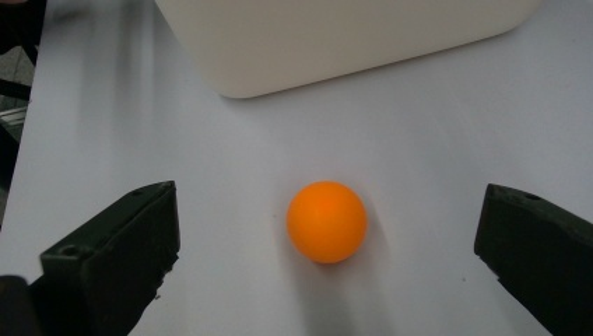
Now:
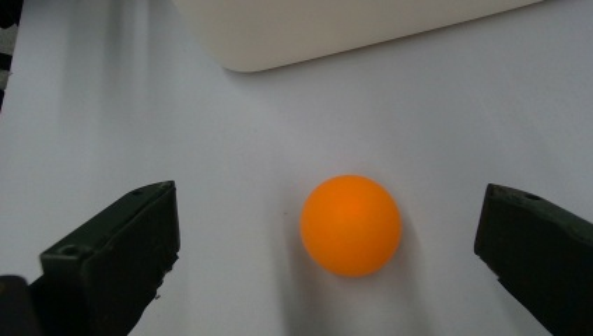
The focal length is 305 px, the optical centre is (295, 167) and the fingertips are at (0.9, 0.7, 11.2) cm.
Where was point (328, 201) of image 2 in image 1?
[308, 201]
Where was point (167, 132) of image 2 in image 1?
[172, 148]
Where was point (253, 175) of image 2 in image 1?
[247, 184]
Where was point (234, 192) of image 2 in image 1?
[230, 199]
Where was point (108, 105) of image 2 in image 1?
[119, 124]
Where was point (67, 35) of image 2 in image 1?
[82, 68]
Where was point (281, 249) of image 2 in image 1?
[271, 247]
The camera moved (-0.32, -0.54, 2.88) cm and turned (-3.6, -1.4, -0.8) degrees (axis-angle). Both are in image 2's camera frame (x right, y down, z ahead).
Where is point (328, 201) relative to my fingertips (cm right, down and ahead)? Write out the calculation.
Same point in image 1: (308, 201)
Lens distortion: small
Corrected for the turn = (308, 201) rotated by (3.6, 1.4, 0.8) degrees = (315, 182)
Disparity in y = 182 - 201 = -19 px
Pixels from centre = 182 - 167 = 15 px
Depth = (focal length * move down - pixels from centre * move ahead) / disparity = (305 * (-0.54) - 15 * 2.88) / (-19) = (-164.7 - 43.2) / (-19) = -207.9 / (-19) = 10.9 cm
Right of the camera = (x - centre x) * depth / focal length = (328 - 295) * 10.9 / 305 = 1.2 cm
Down from the camera = (y - centre y) * depth / focal length = (201 - 167) * 10.9 / 305 = 1.2 cm
From the fingertips = (right, down, depth) - fingertips = (1.2, 1.2, 10.9) - (0.9, 0.7, 11.2) = (0.3, 0.5, -0.3) cm
Between the fingers? yes
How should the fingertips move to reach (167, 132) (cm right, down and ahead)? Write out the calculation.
Same point in image 1: (172, 148)
Lens distortion: small
Corrected for the turn = (172, 148) rotated by (3.6, 1.4, 0.8) degrees = (180, 127)
Disparity in x = 180 - 167 = 13 px
Pixels from centre = 180 - 295 = -115 px
Depth = (focal length * move right - pixels from centre * move ahead) / disparity = (305 * (-0.32) - (-115) * 2.88) / 13 = (-97.6 - (-331.2)) / 13 = 233.6 / 13 = 18.0 cm
Right of the camera = (x - centre x) * depth / focal length = (167 - 295) * 18.0 / 305 = -7.6 cm
Down from the camera = (y - centre y) * depth / focal length = (132 - 167) * 18.0 / 305 = -2.1 cm
From the fingertips = (right, down, depth) - fingertips = (-7.6, -2.1, 18.0) - (0.9, 0.7, 11.2) = (-8.5, -2.8, 6.8) cm
Between the fingers? no
